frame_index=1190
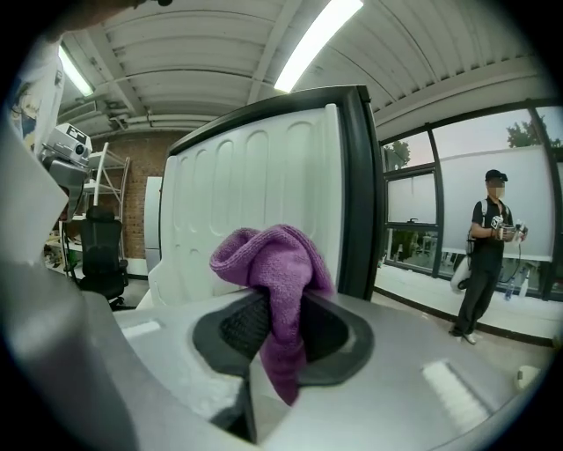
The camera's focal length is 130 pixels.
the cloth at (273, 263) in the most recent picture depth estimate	7.1 centimeters
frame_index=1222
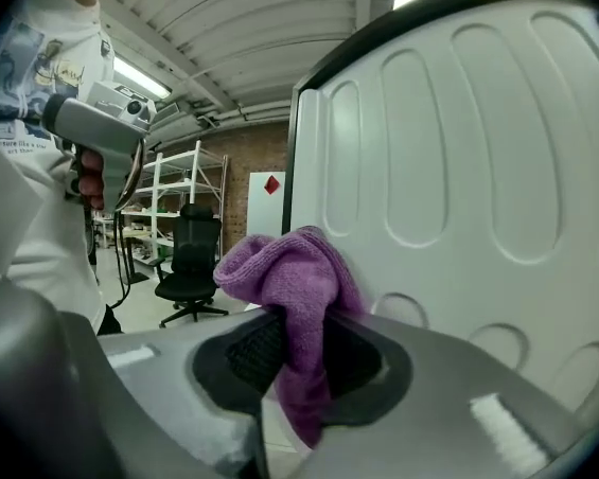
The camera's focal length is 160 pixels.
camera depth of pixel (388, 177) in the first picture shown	170.8 centimeters
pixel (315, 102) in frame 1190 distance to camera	12.3 centimeters
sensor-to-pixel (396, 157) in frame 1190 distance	158.4 centimeters
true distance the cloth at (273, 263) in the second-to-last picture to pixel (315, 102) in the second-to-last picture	17.8 centimeters
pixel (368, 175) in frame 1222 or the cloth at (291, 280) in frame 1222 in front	the cloth at (291, 280) in frame 1222
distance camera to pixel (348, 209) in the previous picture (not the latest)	11.6 centimeters
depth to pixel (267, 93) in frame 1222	166.5 centimeters
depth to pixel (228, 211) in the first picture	17.5 centimeters
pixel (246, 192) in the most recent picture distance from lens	214.7 centimeters
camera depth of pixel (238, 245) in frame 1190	8.9 centimeters
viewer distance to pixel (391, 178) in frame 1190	166.2 centimeters
